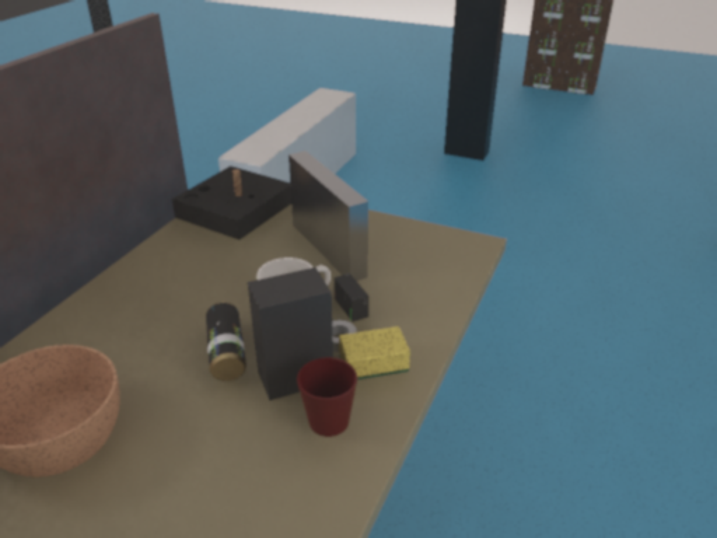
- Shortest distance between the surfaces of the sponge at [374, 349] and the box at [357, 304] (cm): 7
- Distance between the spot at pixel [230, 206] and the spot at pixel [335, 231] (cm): 27
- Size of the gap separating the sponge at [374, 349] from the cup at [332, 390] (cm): 5
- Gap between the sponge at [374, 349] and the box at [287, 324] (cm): 2
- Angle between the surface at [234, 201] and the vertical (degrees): 87
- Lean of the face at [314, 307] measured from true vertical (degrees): 0
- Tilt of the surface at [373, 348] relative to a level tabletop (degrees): 0
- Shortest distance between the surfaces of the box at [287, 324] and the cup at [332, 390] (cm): 3
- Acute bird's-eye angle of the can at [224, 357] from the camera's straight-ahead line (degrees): 13
